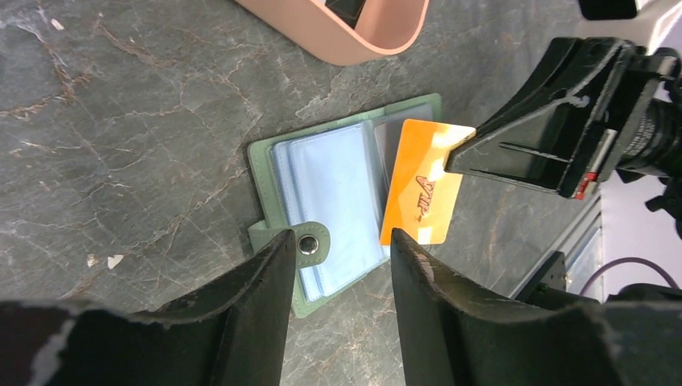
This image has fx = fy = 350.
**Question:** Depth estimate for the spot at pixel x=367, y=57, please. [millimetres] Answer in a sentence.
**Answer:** The camera is separated from the spot at pixel x=367, y=57 by 181 millimetres.

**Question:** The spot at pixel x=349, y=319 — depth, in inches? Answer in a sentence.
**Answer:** The spot at pixel x=349, y=319 appears at a camera distance of 9.2 inches.

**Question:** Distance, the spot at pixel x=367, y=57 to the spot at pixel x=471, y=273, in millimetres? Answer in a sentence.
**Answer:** Measured point to point, the spot at pixel x=367, y=57 and the spot at pixel x=471, y=273 are 237 millimetres apart.

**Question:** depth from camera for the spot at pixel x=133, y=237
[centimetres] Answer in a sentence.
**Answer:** The spot at pixel x=133, y=237 appears at a camera distance of 14.7 centimetres.

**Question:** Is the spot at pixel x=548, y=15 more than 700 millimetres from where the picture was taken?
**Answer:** No.

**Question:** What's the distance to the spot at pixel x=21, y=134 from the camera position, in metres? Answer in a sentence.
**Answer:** The camera sees the spot at pixel x=21, y=134 at a depth of 0.122 metres.

